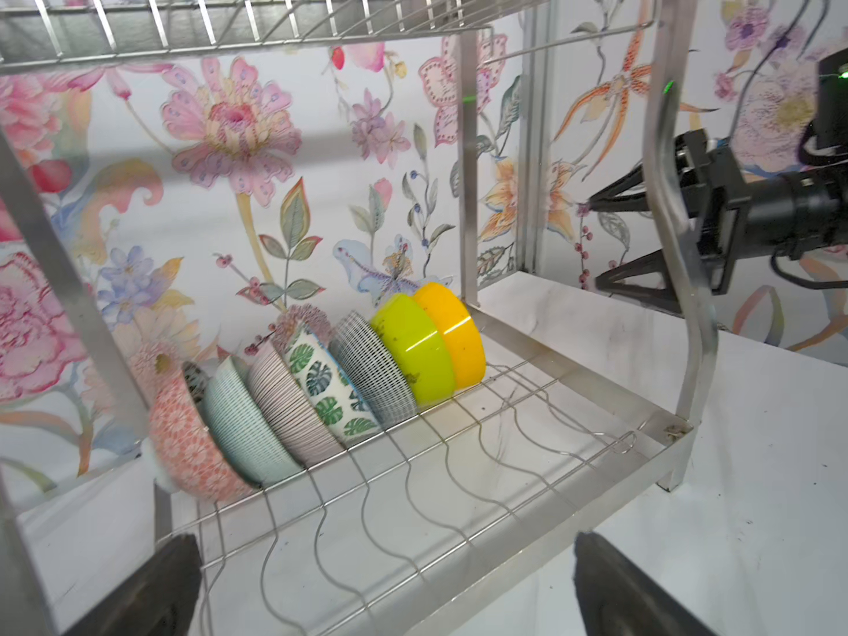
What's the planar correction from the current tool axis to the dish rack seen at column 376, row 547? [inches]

The alignment correction needed for the dish rack seen at column 376, row 547 in the gripper's frame is 0.3 inches left and 7.6 inches down.

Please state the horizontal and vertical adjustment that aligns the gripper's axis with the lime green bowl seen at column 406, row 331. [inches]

In the end effector's frame, pointing the fingers straight at the lime green bowl seen at column 406, row 331 calls for a shift of 0.8 inches right and 2.5 inches down.

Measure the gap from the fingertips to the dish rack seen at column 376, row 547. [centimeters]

Around 24.3 centimeters to the dish rack seen at column 376, row 547.

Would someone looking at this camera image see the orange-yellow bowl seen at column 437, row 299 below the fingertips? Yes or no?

No.

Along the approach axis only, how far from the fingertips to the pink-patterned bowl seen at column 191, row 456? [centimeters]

Approx. 15.2 centimeters.

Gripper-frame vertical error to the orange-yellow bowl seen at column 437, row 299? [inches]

For the arm to point straight at the orange-yellow bowl seen at column 437, row 299, its up/down shift in the tool frame is 1.9 inches down.

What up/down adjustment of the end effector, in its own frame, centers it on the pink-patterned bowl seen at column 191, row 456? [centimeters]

The up/down offset of the pink-patterned bowl seen at column 191, row 456 from the tool axis, in the gripper's frame, is 10.6 centimeters down.

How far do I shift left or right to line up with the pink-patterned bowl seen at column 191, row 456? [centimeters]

Approximately 13.6 centimeters left.

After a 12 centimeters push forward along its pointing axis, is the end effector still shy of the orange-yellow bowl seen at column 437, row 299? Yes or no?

yes

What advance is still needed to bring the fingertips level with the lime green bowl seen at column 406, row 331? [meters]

0.251 meters ahead.

